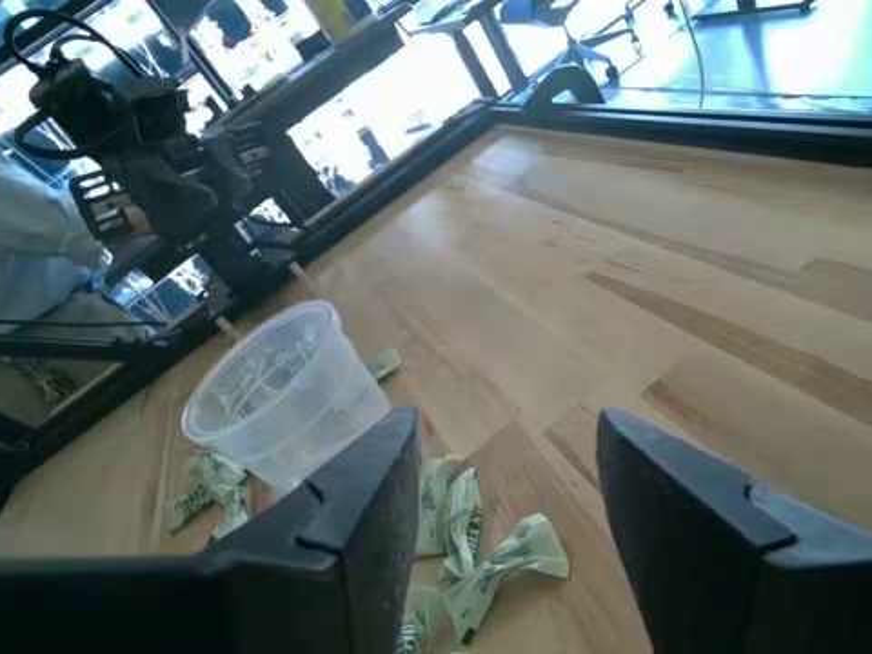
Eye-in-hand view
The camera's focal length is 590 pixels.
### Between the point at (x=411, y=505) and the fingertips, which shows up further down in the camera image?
the point at (x=411, y=505)

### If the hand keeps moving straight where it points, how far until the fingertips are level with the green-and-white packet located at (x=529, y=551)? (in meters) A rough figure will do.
0.10 m

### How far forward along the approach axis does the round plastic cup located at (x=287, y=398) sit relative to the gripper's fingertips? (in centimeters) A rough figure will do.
16 cm

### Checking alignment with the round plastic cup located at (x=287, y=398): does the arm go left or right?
left

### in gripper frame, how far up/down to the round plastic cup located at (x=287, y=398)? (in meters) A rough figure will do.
down by 0.07 m

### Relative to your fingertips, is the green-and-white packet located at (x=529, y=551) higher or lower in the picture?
lower

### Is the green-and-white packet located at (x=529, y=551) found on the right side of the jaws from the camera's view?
yes

